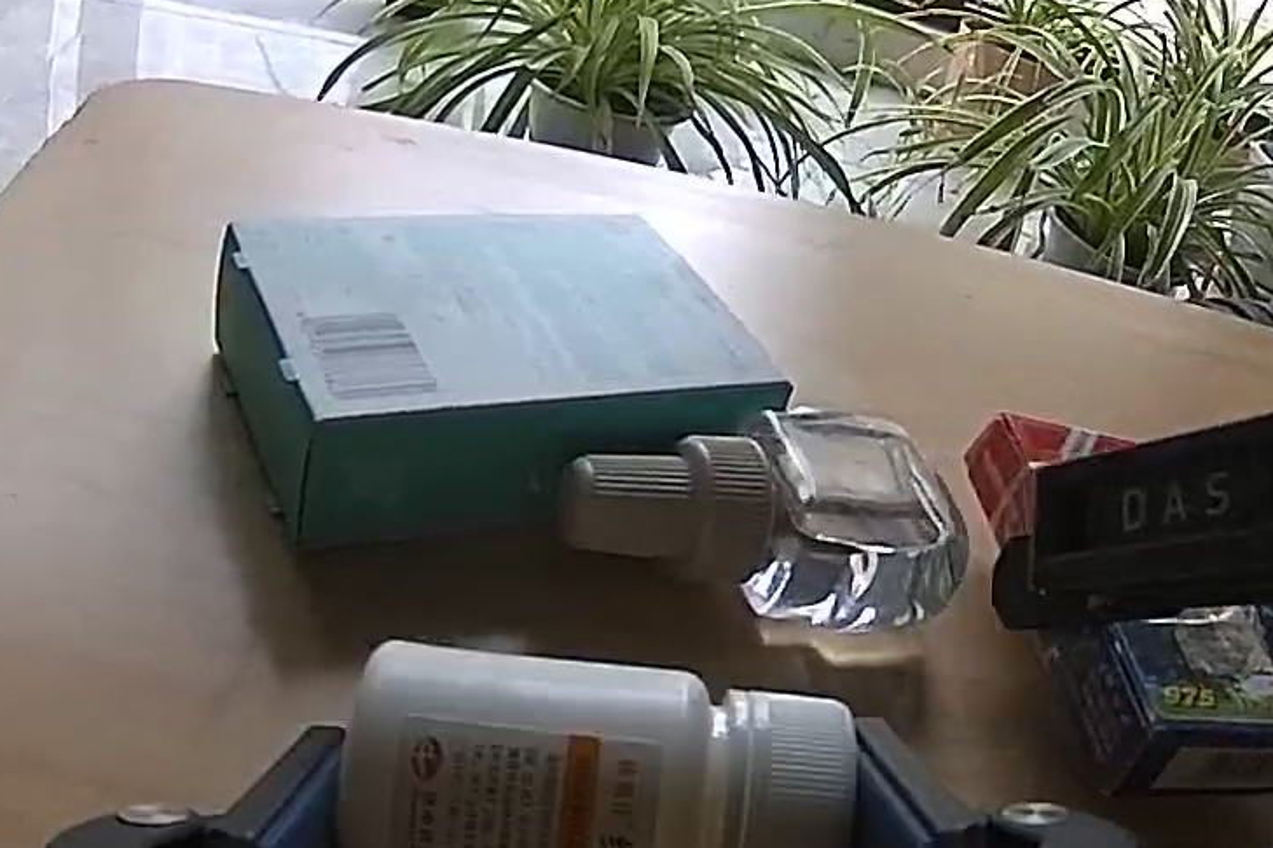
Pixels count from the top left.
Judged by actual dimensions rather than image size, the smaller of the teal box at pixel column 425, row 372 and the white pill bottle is the white pill bottle.
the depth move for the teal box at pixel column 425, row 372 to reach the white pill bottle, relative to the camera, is closer
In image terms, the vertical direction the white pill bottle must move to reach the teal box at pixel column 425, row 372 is up.
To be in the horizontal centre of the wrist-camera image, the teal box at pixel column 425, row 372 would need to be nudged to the right.
